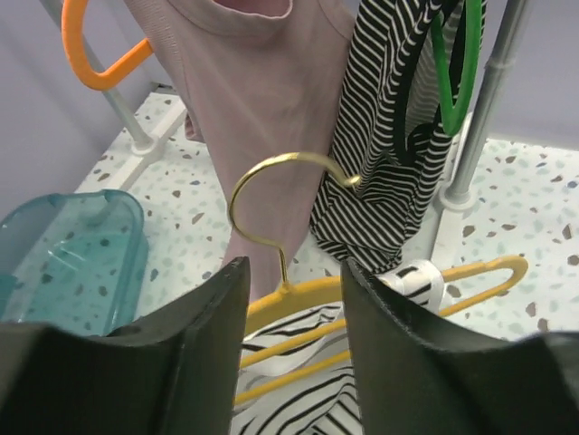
[request] How far off is the brass hook from the hand's fingertips in metres?
[reply] 0.31
